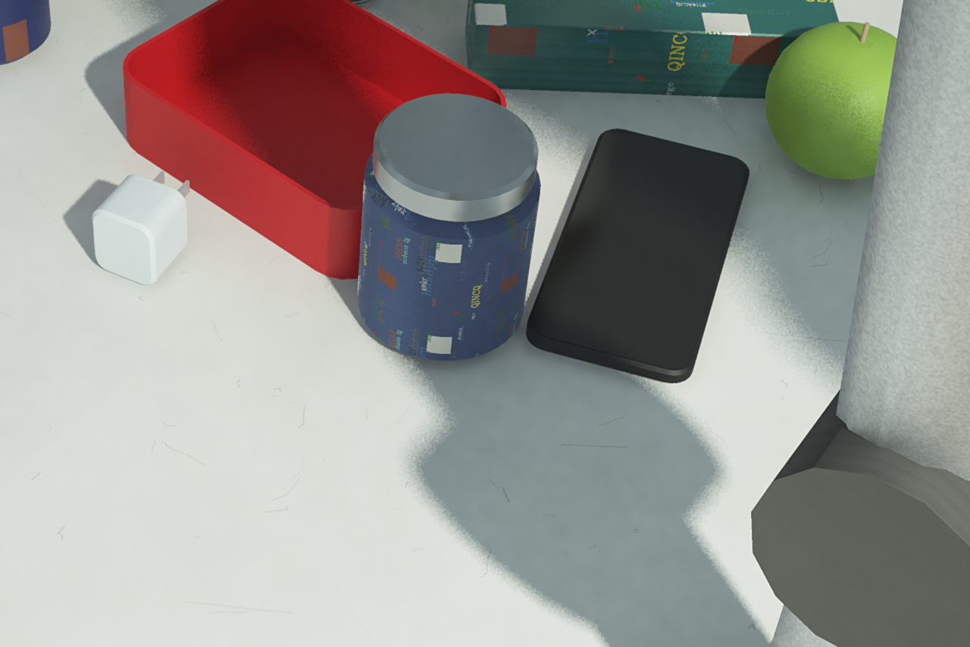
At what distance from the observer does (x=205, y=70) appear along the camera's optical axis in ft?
3.11

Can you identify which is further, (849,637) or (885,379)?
(849,637)

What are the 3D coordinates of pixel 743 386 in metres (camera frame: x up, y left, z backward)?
(-0.027, -0.111, -0.837)

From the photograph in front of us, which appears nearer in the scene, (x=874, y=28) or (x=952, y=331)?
(x=952, y=331)

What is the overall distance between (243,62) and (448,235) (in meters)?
0.23

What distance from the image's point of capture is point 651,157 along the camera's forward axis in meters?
0.93

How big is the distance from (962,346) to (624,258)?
0.39 meters

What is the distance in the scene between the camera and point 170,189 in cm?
84.1

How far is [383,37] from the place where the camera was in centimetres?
93.5

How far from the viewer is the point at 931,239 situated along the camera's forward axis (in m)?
0.48

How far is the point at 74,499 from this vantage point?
2.496 feet

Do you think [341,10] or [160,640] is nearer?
[160,640]

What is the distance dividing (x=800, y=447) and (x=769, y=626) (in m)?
0.21

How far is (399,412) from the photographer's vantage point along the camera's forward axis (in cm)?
80.9

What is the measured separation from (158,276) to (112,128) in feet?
0.36

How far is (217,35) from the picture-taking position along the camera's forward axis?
0.94 meters

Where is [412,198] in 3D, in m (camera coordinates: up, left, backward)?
(0.049, 0.029, -0.769)
